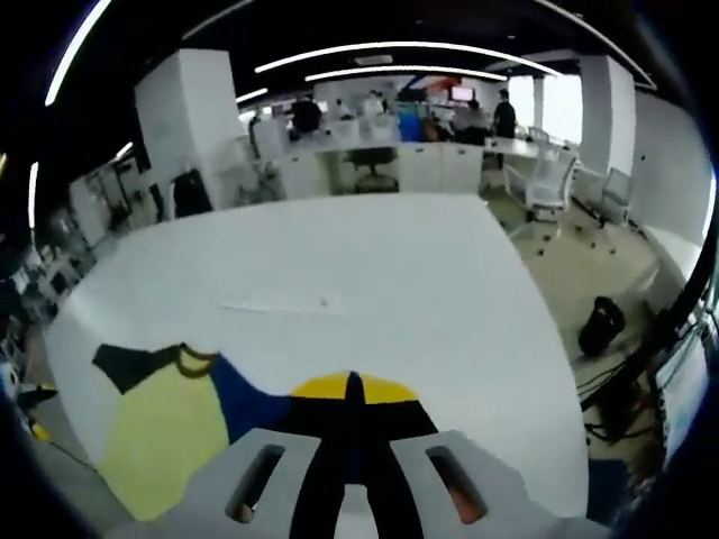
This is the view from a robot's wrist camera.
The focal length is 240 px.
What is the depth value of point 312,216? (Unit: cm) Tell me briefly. 83.1 cm, roughly.
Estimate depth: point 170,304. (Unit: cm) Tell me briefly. Roughly 53.8 cm from the viewpoint.
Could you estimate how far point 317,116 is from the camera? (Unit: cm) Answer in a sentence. I'd say 353.0 cm.
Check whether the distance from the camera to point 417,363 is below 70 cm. Yep.
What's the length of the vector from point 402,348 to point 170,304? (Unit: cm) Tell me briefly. Roughly 64.0 cm.
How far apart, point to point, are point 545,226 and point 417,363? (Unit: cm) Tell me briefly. About 260.6 cm.
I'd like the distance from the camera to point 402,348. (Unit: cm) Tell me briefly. 38.5 cm.
